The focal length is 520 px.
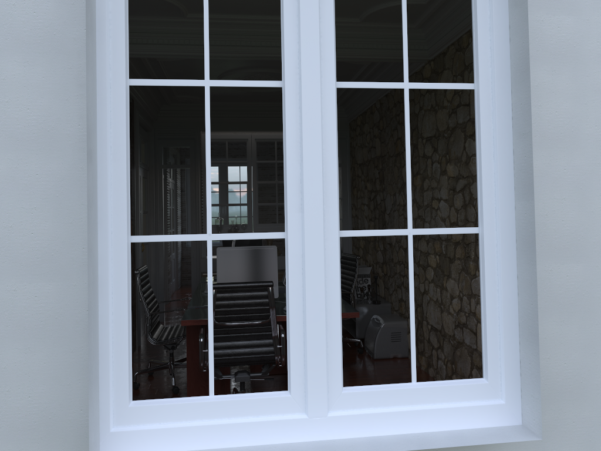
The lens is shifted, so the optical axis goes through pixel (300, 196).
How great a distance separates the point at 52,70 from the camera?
6.16 feet

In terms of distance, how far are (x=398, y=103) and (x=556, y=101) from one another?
3.32m

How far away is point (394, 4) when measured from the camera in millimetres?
3780

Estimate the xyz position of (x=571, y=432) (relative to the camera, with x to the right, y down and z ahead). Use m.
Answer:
(1.09, 0.95, 2.09)

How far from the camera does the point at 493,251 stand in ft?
6.38

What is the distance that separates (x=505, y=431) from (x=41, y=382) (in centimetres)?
166

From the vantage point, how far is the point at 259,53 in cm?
428

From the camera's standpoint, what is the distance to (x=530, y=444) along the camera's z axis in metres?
2.07

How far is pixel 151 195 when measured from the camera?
23.3ft

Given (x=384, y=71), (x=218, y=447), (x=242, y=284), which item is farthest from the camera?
(x=384, y=71)

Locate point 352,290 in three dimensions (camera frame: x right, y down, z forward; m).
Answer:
(0.53, 0.96, 5.31)

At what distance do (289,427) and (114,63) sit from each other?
1.40 metres

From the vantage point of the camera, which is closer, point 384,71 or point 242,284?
point 242,284

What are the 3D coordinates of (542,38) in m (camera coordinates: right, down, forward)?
(0.99, -0.65, 2.13)

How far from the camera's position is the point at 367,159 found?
6693mm

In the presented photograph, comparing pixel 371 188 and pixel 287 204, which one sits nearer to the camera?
pixel 287 204

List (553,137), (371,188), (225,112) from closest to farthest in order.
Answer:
(553,137) → (371,188) → (225,112)

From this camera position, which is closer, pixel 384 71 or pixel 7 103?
pixel 7 103

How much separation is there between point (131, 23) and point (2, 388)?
302 cm

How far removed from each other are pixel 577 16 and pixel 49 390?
2.51 metres

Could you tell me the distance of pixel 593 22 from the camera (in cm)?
216

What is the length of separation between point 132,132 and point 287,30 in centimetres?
431

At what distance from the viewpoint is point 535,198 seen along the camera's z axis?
6.90 ft
